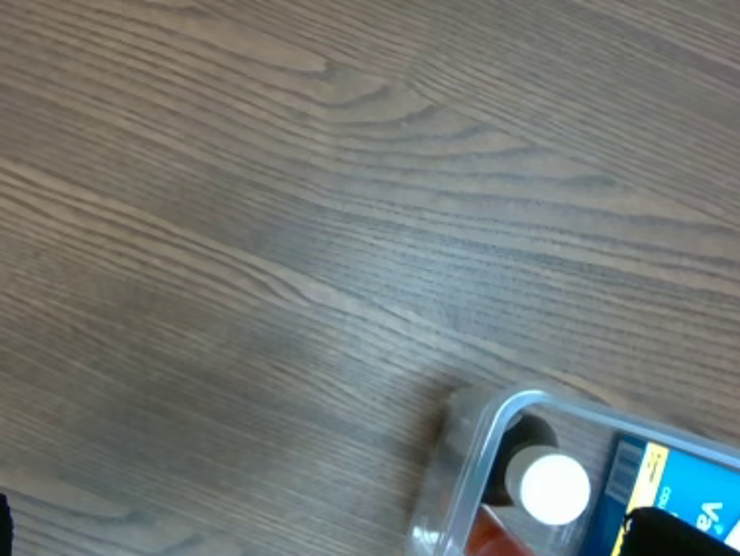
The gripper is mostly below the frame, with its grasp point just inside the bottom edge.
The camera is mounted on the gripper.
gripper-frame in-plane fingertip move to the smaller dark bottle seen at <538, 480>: Right by 9.3 centimeters and down by 10.8 centimeters
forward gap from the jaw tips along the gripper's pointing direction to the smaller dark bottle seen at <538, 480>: 13.2 centimeters
